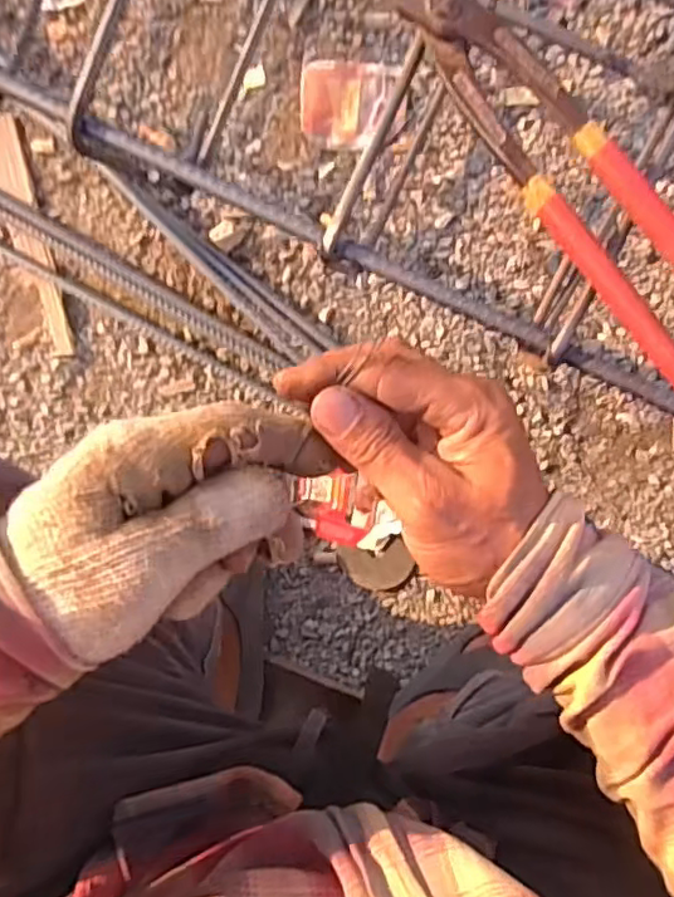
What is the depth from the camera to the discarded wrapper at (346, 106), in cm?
62.8
